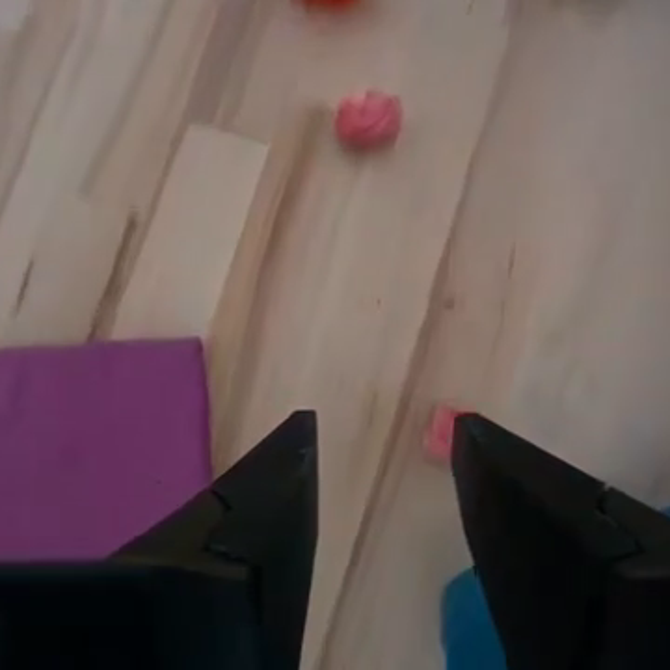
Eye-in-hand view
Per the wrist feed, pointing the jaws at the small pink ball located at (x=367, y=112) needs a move up.
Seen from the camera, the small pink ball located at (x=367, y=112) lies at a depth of 27.3 cm.
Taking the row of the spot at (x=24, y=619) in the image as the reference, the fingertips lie above it.
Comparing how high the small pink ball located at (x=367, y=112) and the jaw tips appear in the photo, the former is higher.
